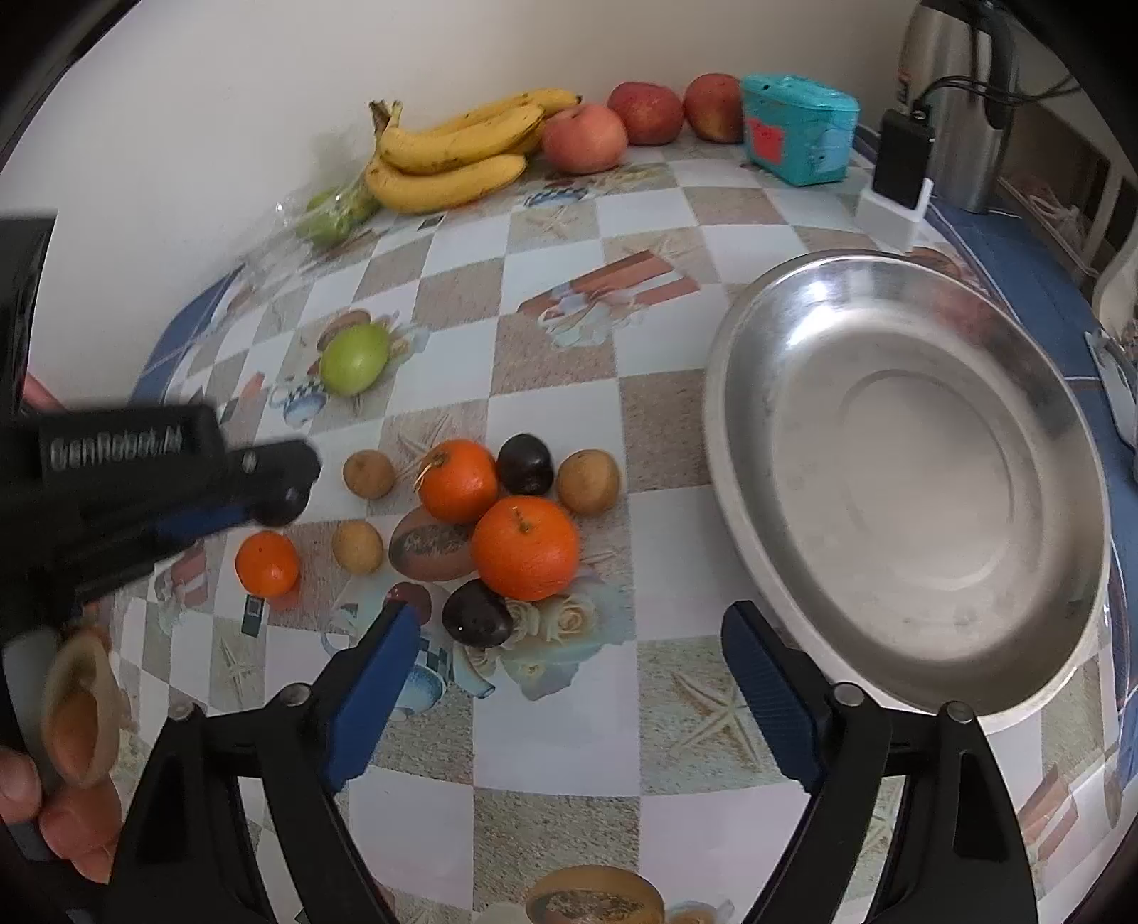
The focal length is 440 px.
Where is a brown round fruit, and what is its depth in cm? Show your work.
Position in the image: (587, 476)
Edge pixels: (587, 449), (587, 515)
Size in pixels = 515 - 449 = 66 px
Real size: about 2.5 cm
Depth = focal length * real size / size in pixels = 440 * 2.5 / 66 = 16.7 cm
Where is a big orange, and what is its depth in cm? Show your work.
Position in the image: (523, 546)
Edge pixels: (471, 548), (579, 548)
Size in pixels = 579 - 471 = 108 px
Real size: about 3.9 cm
Depth = focal length * real size / size in pixels = 440 * 3.9 / 108 = 15.9 cm
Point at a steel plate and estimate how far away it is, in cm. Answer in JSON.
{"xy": [907, 473], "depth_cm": 15.3}
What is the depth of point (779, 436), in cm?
17.3
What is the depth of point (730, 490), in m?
0.138
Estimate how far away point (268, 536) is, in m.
0.189
